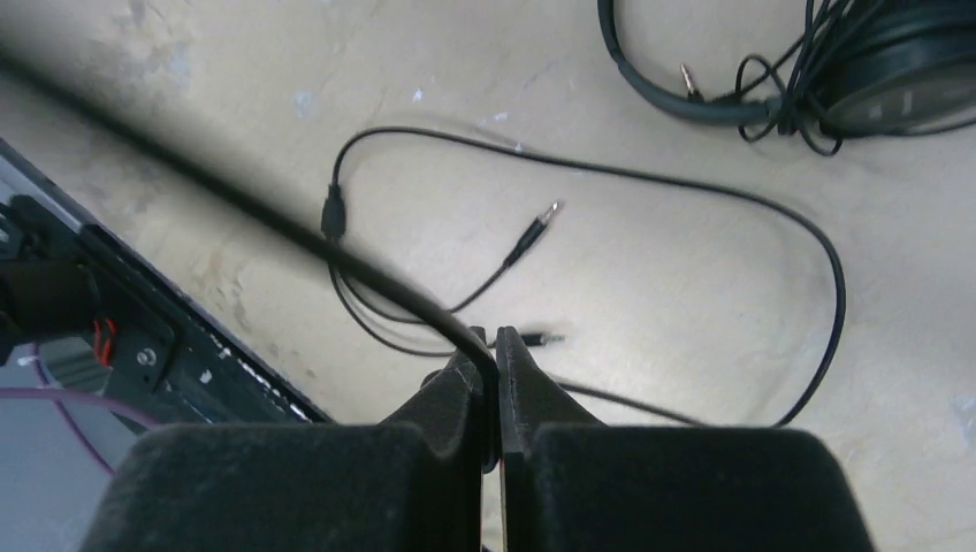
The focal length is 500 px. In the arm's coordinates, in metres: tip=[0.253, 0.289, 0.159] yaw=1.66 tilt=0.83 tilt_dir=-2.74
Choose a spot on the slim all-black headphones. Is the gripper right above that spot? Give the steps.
Slim all-black headphones: at (883, 77)
Spot straight below the gripper: (575, 282)
Gap right in the picture ≈ 0.123 m
Gap up in the picture ≈ 0.087 m
Picture right, in the arm's axes = (cos(yaw), sin(yaw)) = (cos(1.66), sin(1.66)) = (-0.089, 0.996)
Picture up, in the arm's axes = (-sin(yaw), cos(yaw)) = (-0.996, -0.089)
Move = gap right · picture right + gap up · picture up = 0.123 · (-0.089, 0.996) + 0.087 · (-0.996, -0.089) = (-0.098, 0.115) m
Target = tip + move = (0.253, 0.289) + (-0.098, 0.115) = (0.155, 0.404) m
Length of the move = √((-0.098)² + 0.115²) = 0.151 m
Lined up (within 0.02 m)? 0.151 ≥ 0.02, so no
